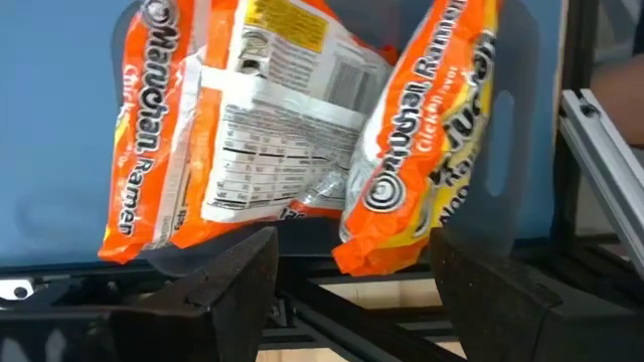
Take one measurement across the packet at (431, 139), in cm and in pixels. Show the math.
True span ≈ 4.4 cm
Edges: (368, 121), (477, 153)
Apparent span = √((477 - 368)² + (153 - 121)²) = 114 px
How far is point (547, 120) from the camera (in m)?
0.219
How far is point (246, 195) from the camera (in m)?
0.137
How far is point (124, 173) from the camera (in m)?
0.143
